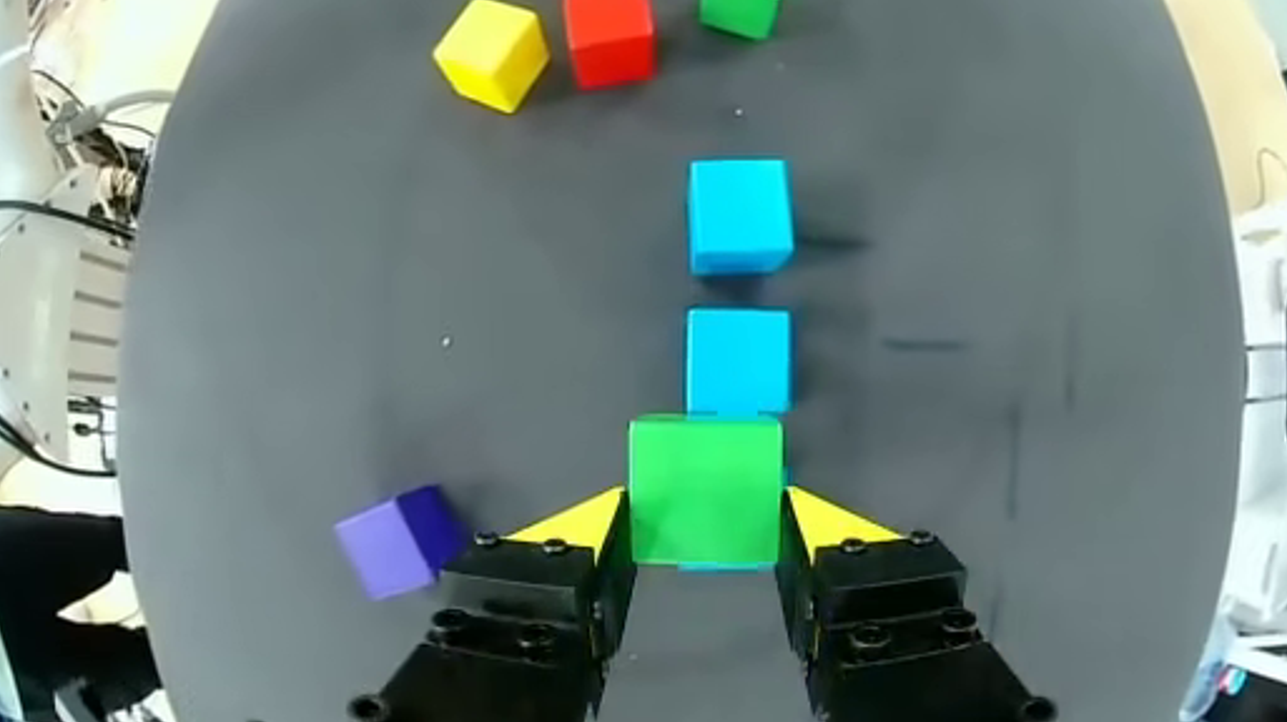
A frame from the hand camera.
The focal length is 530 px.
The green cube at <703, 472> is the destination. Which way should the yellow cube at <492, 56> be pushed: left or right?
Right.

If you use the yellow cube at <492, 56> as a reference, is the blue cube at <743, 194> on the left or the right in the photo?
Right.

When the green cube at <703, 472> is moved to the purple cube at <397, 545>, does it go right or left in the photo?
Left.

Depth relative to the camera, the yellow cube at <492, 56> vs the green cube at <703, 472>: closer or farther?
Farther.

